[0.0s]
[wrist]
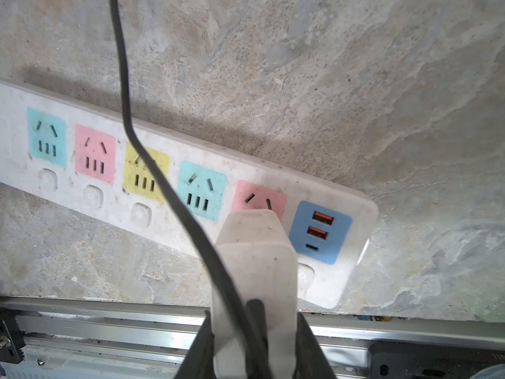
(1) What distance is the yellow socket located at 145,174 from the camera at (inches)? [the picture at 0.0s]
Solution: 6.1 inches
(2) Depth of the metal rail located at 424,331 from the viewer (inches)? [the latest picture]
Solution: 6.0 inches
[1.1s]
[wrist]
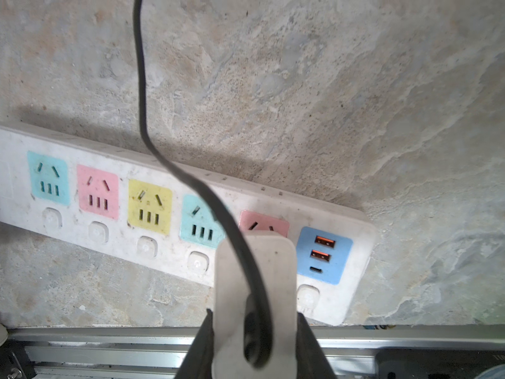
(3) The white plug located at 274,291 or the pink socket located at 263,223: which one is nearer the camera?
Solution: The white plug
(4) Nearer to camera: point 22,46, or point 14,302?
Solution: Point 22,46
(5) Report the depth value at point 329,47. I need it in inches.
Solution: 5.6 inches
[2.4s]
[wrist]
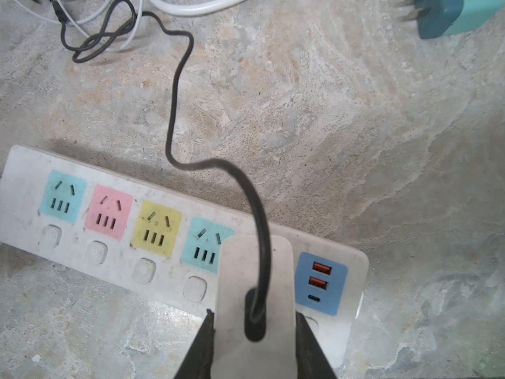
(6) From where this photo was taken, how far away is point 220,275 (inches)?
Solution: 3.3 inches
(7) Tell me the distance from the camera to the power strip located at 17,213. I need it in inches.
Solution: 7.0 inches
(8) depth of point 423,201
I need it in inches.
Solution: 6.8 inches
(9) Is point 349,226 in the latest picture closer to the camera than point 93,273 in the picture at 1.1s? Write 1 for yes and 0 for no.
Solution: 1
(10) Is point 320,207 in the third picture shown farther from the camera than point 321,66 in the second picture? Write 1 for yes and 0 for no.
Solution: 1
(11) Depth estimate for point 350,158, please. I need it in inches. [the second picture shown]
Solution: 6.0 inches
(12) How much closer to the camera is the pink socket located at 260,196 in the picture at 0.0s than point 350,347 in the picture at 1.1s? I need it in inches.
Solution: 1.7 inches
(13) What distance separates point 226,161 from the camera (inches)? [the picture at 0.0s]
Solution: 5.5 inches
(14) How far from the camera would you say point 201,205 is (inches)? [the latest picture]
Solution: 6.3 inches
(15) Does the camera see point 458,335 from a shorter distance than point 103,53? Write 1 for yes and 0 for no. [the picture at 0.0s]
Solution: 1
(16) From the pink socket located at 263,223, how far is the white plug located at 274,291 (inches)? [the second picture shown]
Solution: 2.6 inches
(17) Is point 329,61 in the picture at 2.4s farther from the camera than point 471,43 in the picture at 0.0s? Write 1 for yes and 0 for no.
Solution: 1
